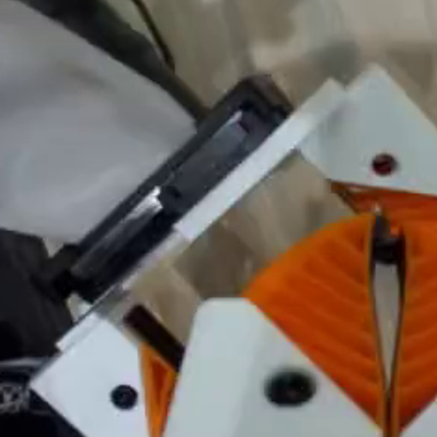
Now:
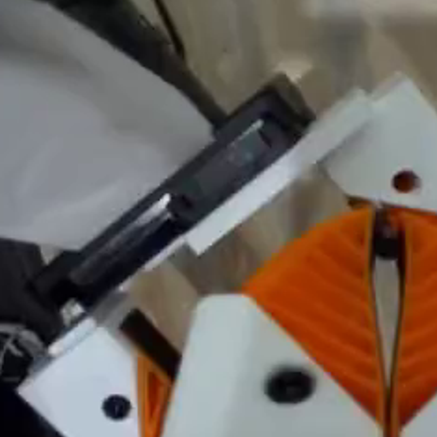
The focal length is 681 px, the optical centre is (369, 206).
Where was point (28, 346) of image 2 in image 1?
hidden
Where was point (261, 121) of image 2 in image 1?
[240, 112]
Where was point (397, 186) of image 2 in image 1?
[376, 170]
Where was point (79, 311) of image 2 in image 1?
[85, 309]
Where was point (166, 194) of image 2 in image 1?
[156, 186]
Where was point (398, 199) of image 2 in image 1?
[378, 182]
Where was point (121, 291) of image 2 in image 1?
[124, 288]
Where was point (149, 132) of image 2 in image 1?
[129, 128]
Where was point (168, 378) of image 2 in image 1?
[168, 373]
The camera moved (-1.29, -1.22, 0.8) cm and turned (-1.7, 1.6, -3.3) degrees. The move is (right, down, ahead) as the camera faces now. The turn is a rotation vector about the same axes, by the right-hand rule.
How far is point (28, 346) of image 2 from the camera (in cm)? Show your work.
In image 1: hidden, so can't triangulate
Depth: about 145.4 cm
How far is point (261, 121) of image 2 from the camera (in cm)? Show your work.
In image 1: (240, 112)
Lens distortion: small
Corrected for the turn = (240, 112) rotated by (1.7, -1.6, 3.3) degrees = (226, 83)
Shift in y = 83 - 121 = -38 px
Pixels from centre = 83 - 206 = -123 px
Depth = (focal length * move down - pixels from centre * move ahead) / shift = (681 * (-1.22) - (-123) * 0.8) / (-38) = (-830.82 - (-98.4)) / (-38) = -732.42 / (-38) = 19.3 cm
